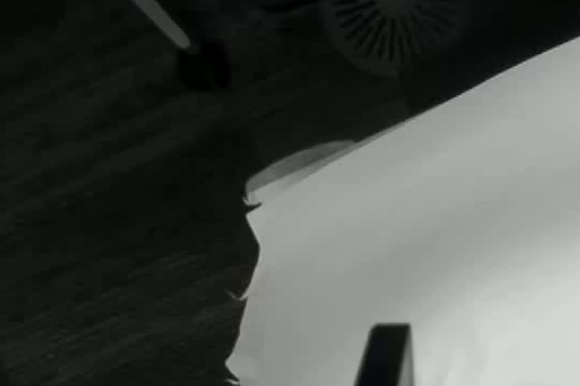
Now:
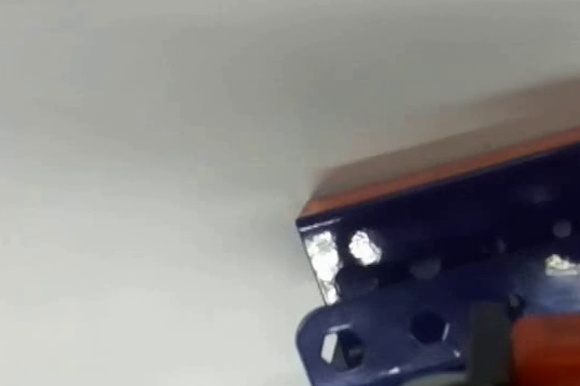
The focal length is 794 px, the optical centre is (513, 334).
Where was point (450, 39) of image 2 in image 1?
out of view
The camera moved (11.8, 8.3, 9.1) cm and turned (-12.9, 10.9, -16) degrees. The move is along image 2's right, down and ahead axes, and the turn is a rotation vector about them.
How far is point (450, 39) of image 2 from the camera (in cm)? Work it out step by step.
Same point in image 1: out of view, so can't triangulate
Depth by eye ≈ 26.0 cm
